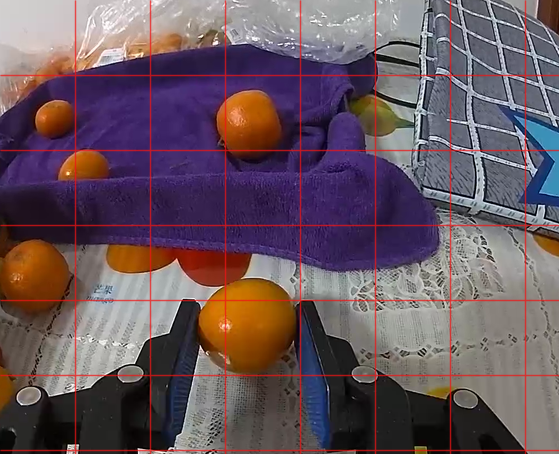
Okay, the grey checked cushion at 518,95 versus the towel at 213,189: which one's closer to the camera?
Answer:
The towel
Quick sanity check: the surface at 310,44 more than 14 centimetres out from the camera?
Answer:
Yes
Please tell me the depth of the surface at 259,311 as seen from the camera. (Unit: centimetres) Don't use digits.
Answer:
Ten centimetres
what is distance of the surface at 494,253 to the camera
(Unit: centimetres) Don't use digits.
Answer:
Fifteen centimetres
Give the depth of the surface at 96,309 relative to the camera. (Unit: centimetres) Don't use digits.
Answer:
Fifteen centimetres
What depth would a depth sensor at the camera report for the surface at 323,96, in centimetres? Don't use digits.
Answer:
Twenty-three centimetres
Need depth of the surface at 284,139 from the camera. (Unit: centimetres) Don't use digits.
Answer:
Twenty-two centimetres
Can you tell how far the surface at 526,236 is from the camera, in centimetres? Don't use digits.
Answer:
Sixteen centimetres
